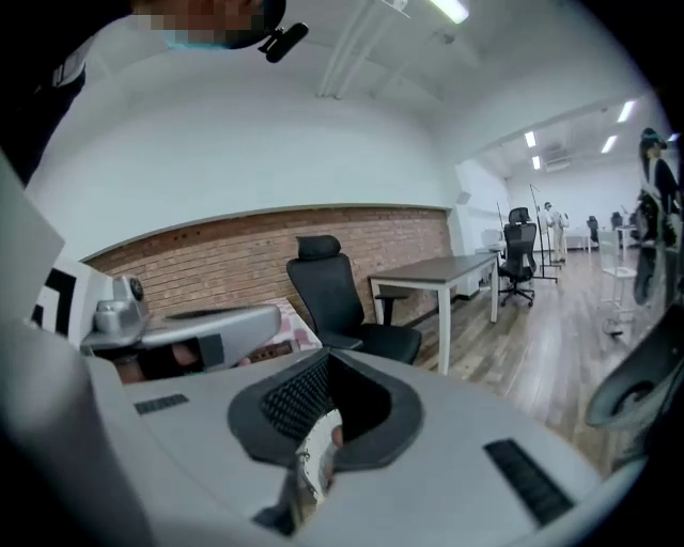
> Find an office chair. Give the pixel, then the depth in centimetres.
(332, 293), 104.0 cm
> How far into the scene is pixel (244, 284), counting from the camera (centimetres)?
I'd estimate 110.5 cm.
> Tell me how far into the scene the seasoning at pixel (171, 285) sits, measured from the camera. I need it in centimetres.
I'd need a view that shows the seasoning, and this one doesn't.
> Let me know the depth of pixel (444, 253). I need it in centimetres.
About 202.1 cm.
